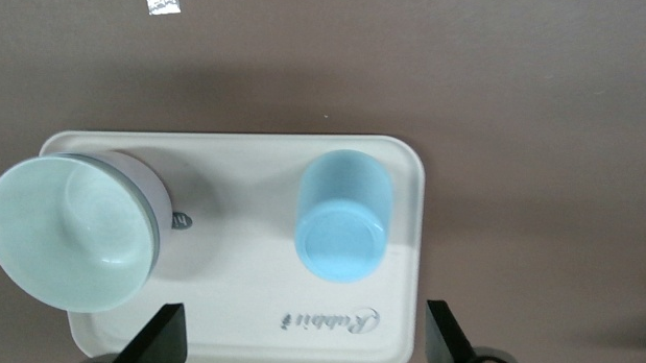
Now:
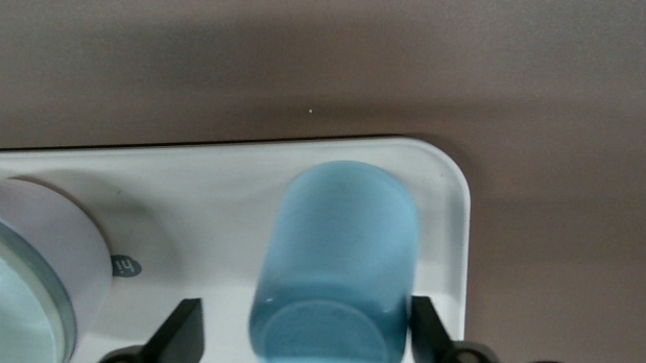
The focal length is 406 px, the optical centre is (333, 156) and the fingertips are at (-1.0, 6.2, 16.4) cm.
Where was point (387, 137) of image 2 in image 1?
[375, 134]
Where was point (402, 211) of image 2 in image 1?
[382, 181]
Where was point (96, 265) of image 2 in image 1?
[167, 215]
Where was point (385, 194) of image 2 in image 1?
[373, 169]
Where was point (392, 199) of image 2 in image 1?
[377, 172]
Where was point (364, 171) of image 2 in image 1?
[360, 155]
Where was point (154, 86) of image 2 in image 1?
[223, 94]
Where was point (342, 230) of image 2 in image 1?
[350, 180]
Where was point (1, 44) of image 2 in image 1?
[122, 59]
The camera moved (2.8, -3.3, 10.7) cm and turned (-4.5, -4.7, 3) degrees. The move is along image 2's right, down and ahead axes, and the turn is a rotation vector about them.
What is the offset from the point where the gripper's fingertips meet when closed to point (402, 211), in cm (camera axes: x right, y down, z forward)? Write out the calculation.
Match in image 1: (382, 181)
Lens distortion: small
Without the rotation = (382, 181) rotated by (4.5, 4.7, -3) degrees = (417, 146)
Parallax in y = 146 - 211 = -65 px
Pixels from centre = 146 - 156 = -10 px
Depth = (focal length · move down - pixels from centre · move ahead) / parallax = (406 · (-3.3) - (-10) · 10.7) / (-65) = (-1339.8 - (-107)) / (-65) = -1232.8 / (-65) = 19.0 cm
Right of the camera = (x - centre x) · depth / focal length = (402 - 333) · 19.0 / 406 = 3.2 cm
Down from the camera = (y - centre y) · depth / focal length = (211 - 156) · 19.0 / 406 = 2.6 cm
From the fingertips = (right, down, depth) - fingertips = (3.2, 2.6, 19.0) - (-1.0, 6.2, 16.4) = (4.2, -3.6, 2.6) cm
Between the fingers? no
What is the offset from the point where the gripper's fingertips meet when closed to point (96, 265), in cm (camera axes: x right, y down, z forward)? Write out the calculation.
Match in image 1: (167, 215)
Lens distortion: small
Without the rotation = (167, 215) rotated by (4.5, 4.7, -3) degrees = (208, 189)
Parallax in x = 208 - 96 = 112 px
Pixels from centre = 208 - 333 = -125 px
Depth = (focal length · move right - pixels from centre · move ahead) / parallax = (406 · 2.8 - (-125) · 10.7) / 112 = (1136.8 - (-1337.5)) / 112 = 2474.3 / 112 = 22.1 cm
Right of the camera = (x - centre x) · depth / focal length = (96 - 333) · 22.1 / 406 = -12.9 cm
Down from the camera = (y - centre y) · depth / focal length = (265 - 156) · 22.1 / 406 = 5.9 cm
From the fingertips = (right, down, depth) - fingertips = (-12.9, 5.9, 22.1) - (-1.0, 6.2, 16.4) = (-11.9, -0.3, 5.7) cm
Between the fingers? no
